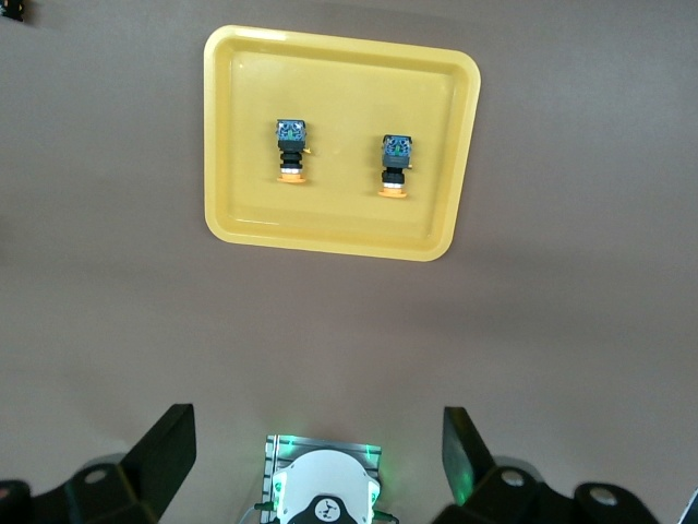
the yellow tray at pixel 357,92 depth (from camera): 0.536 meters
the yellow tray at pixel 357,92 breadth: 0.329 meters
